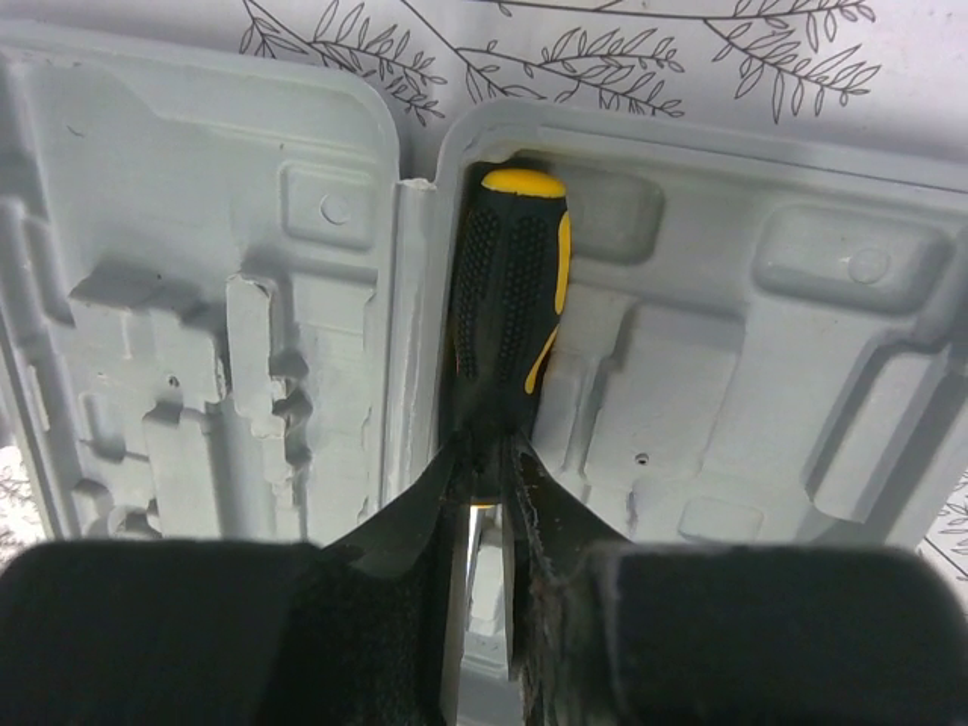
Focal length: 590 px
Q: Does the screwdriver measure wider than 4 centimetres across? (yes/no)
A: no
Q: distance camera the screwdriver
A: 12.7 centimetres
